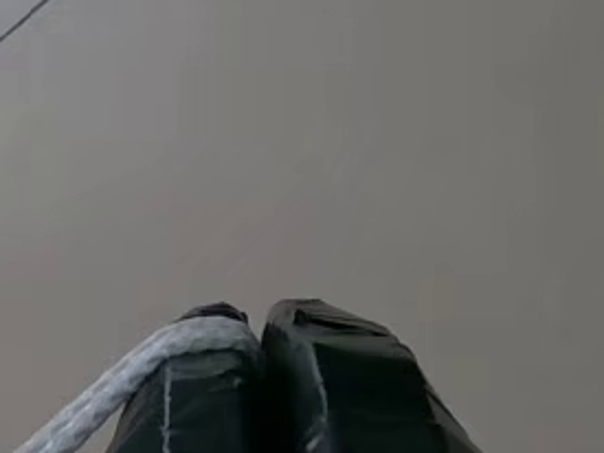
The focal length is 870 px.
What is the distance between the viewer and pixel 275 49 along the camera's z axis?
0.288m

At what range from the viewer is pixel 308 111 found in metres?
0.263

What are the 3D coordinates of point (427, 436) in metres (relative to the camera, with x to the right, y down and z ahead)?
(0.010, 0.016, 0.069)

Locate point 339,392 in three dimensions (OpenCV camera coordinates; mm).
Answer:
(3, 14, 71)

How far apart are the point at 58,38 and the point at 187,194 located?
0.114 metres

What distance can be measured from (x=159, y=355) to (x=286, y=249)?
0.144 m

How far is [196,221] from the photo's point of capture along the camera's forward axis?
0.782 ft

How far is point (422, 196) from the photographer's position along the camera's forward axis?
9.11 inches

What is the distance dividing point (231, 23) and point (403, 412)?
0.825ft

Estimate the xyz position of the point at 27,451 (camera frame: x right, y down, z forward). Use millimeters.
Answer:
(-27, 23, 83)

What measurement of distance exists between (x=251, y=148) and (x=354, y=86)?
0.123ft

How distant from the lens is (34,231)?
0.248 meters

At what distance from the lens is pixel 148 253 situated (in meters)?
0.233

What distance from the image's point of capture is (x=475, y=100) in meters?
0.254

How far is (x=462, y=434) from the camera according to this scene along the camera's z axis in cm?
7.2

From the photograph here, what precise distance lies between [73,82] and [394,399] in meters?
0.251

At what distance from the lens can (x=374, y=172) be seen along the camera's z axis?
240mm
